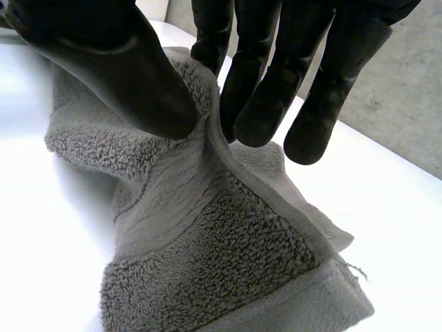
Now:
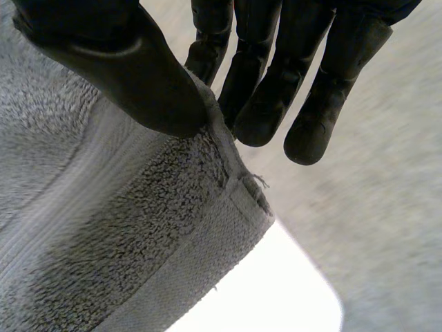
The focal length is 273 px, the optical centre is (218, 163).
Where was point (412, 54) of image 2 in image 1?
out of view
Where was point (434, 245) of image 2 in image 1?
out of view
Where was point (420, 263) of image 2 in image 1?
out of view
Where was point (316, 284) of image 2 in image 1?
out of view
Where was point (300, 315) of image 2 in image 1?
out of view
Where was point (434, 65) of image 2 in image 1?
out of view
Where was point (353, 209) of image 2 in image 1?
out of view
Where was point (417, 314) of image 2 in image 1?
out of view
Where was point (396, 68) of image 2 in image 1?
out of view
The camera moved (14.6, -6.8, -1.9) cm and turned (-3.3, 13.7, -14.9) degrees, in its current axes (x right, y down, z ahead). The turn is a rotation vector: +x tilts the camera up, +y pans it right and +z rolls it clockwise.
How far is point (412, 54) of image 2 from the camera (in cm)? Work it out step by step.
Match in image 1: out of view, so can't triangulate
Depth ≈ 53.6 cm
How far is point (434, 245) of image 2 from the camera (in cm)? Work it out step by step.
Match in image 1: out of view, so can't triangulate
Depth ≈ 56.3 cm
